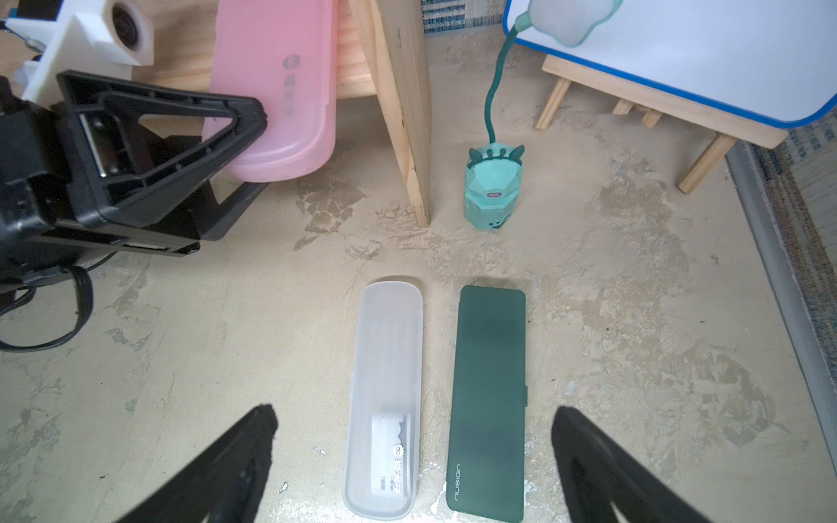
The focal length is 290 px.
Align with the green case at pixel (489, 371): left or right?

Right.

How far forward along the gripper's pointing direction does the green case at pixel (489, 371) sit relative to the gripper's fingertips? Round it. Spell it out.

Sixteen centimetres.

